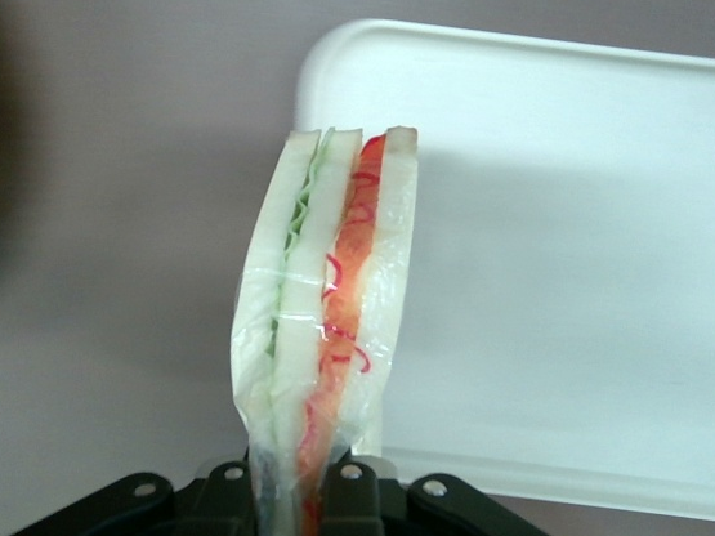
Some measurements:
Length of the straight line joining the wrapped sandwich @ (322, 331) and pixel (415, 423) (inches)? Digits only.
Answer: 8.3
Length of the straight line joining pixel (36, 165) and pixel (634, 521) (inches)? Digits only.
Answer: 17.0
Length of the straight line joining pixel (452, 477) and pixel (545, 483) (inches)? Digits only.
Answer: 10.2
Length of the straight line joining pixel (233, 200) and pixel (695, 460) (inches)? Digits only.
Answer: 12.8
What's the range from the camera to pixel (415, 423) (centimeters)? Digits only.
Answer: 31.7
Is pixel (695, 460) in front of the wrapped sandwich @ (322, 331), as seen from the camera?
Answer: no
